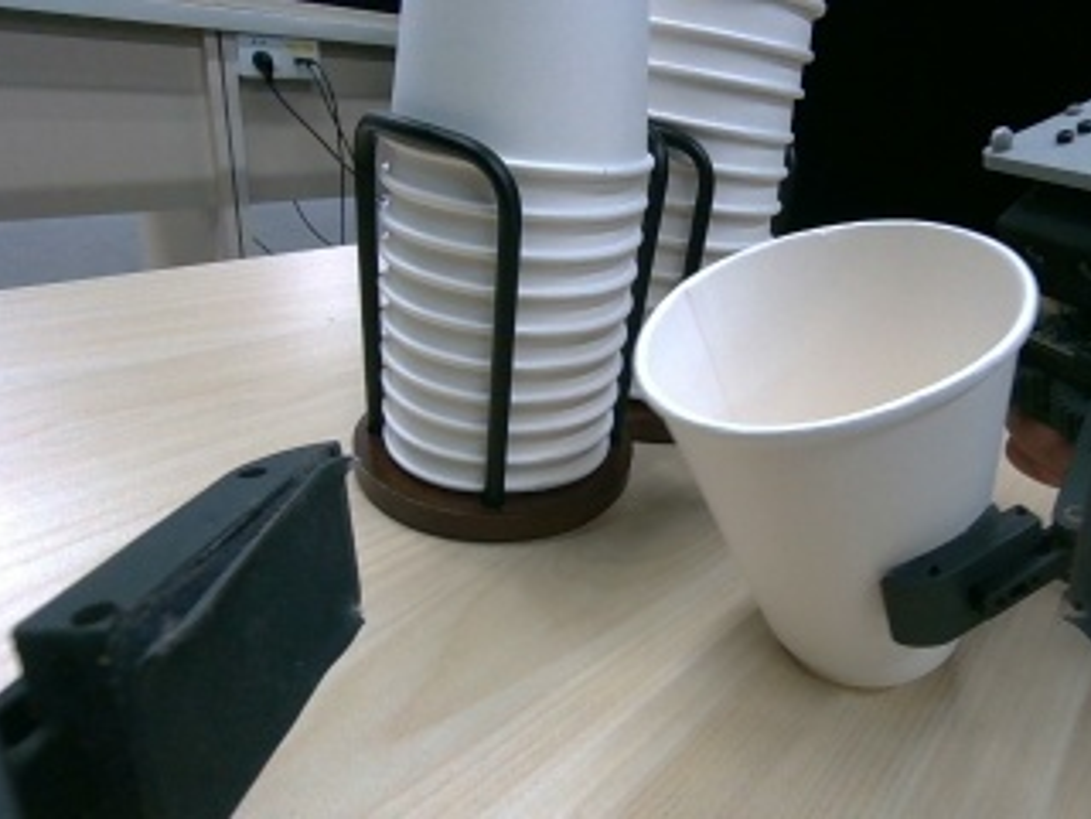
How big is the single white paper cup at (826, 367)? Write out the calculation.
True size ≈ 11.3 cm
Endpoints: (764, 618), (863, 224)
Size in the image = √((863 - 764)² + (618 - 224)²) = 406 px
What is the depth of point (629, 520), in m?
0.274
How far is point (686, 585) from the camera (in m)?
0.247
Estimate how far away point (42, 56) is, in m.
1.247
